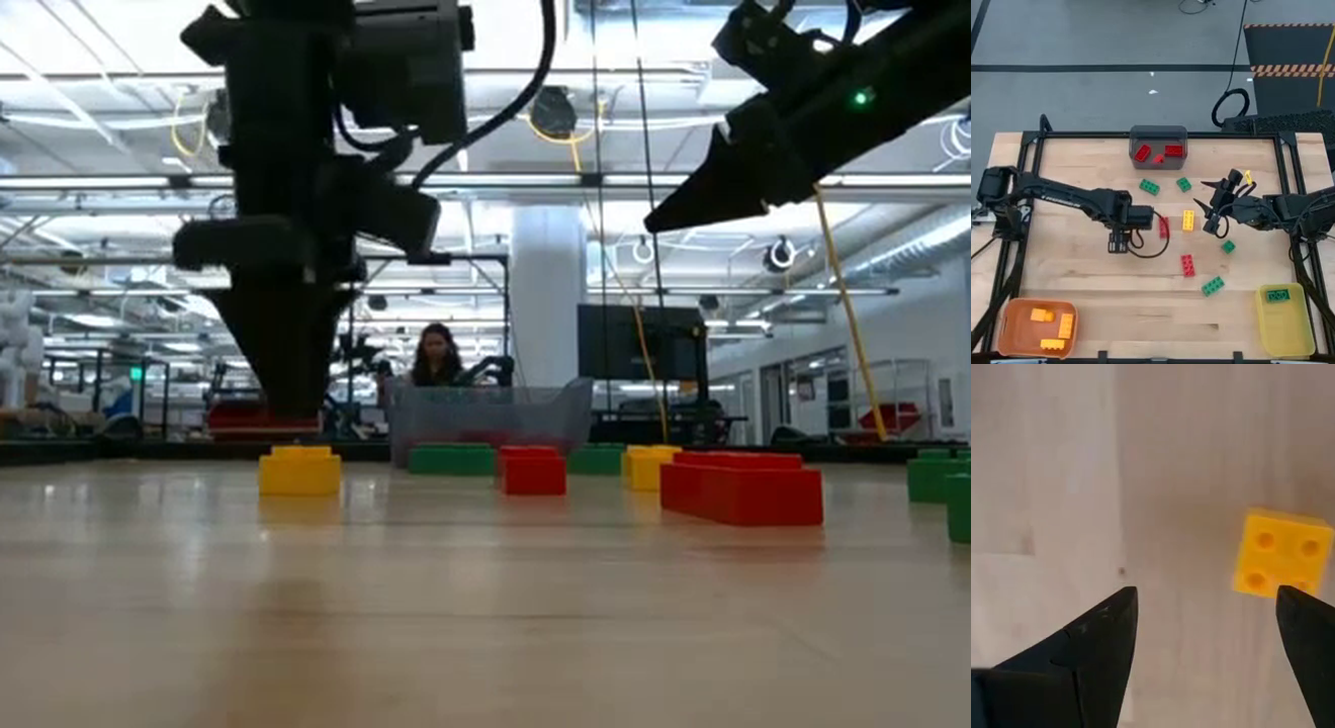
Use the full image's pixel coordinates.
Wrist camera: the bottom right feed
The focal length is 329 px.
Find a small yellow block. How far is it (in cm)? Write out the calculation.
Pixel: (1282, 553)
Endpoints: (1240, 547), (1325, 564)
Size in pixels = √((1325 − 1240)² + (564 − 547)²) = 87 px
Physical size ≈ 3.1 cm
Distance from the camera = focal length × physical size ÷ size in pixels = 329 × 3.1 ÷ 87 = 11.7 cm
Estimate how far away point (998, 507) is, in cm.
16.0
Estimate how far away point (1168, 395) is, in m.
0.132
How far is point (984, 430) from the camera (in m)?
0.151
